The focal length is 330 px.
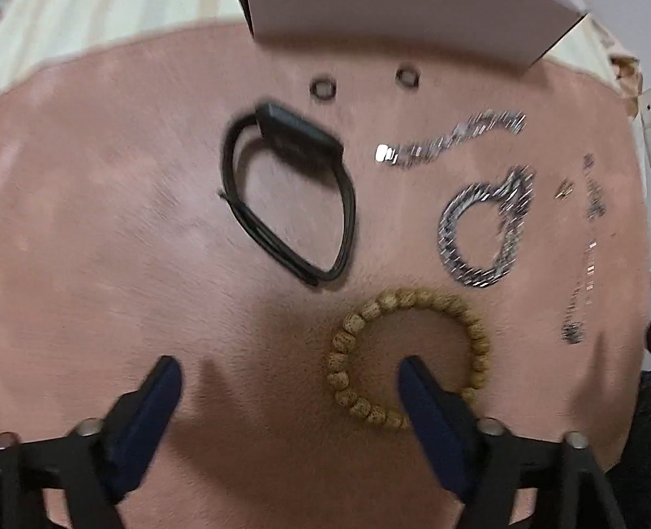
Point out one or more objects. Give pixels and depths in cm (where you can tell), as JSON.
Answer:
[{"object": "pink cloth", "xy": [69, 226], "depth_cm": 12.8}, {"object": "black watch band", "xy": [286, 194]}, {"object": "wooden bead bracelet", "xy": [411, 354]}]

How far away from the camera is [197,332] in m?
0.132

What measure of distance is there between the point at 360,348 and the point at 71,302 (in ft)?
0.458

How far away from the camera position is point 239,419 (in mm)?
131

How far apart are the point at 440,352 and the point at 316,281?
0.066m

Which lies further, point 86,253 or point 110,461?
point 86,253

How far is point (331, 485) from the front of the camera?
133mm

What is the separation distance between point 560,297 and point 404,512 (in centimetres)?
14.1

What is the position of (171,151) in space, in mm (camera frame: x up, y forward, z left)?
(53, 135, 70)

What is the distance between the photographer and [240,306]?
13.4 centimetres

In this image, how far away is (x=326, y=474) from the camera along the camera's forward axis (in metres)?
0.133

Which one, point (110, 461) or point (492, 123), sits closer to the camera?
point (110, 461)

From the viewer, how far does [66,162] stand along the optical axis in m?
0.129

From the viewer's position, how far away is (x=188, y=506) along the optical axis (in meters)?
0.125

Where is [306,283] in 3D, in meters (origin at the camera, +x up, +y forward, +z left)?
(-0.008, 0.137, 0.008)

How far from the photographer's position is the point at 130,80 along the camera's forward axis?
13.4 centimetres

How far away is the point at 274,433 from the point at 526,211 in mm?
165

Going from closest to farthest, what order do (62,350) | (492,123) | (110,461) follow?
1. (110,461)
2. (62,350)
3. (492,123)
